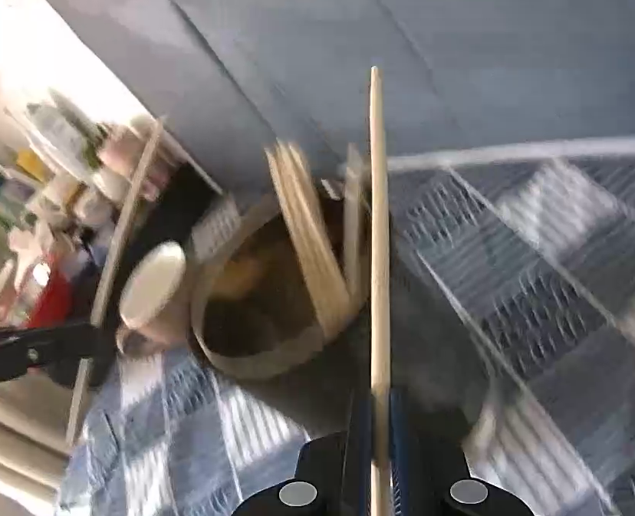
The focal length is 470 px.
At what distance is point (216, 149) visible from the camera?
603mm

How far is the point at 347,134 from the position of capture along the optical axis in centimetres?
47.7

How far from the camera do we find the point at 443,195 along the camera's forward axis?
422mm

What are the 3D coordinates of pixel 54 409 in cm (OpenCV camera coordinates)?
(-66.3, 36.0, 99.4)

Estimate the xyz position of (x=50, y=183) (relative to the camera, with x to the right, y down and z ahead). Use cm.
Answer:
(-49.9, -14.2, 77.1)

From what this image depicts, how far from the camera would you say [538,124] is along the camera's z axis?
1.179 feet

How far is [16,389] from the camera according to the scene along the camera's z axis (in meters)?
0.925

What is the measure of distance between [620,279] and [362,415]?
258 mm

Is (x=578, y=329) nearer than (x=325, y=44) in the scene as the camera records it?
Yes

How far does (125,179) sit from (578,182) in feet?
1.907

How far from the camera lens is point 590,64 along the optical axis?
28.4cm

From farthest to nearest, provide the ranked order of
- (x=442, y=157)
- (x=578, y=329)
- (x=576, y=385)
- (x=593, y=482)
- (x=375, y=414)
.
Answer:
(x=442, y=157) → (x=578, y=329) → (x=576, y=385) → (x=593, y=482) → (x=375, y=414)

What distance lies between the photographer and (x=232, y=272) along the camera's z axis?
0.245m

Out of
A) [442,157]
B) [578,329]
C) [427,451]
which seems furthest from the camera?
[442,157]

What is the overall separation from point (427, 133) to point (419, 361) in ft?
0.930

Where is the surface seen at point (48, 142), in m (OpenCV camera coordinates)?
(-0.439, -0.189, 0.661)

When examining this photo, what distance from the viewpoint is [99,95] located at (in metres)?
0.606

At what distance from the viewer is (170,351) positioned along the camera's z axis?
51.3 centimetres

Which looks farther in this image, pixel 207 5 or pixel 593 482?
pixel 207 5

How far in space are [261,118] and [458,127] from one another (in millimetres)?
223

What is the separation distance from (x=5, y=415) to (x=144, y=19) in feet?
3.075

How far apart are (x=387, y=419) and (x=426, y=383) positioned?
10.5 cm

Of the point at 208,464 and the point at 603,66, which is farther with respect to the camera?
the point at 208,464
